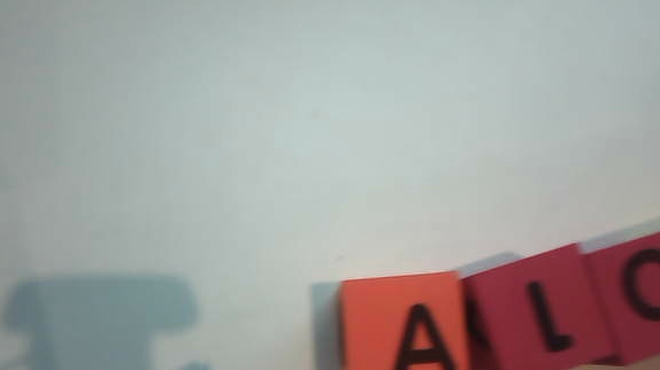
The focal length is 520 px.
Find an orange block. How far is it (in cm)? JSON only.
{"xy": [405, 347], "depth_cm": 22.3}
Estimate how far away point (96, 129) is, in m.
0.289
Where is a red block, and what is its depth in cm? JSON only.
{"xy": [535, 318], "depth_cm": 22.8}
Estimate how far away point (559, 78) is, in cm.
30.5
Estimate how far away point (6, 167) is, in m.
0.283
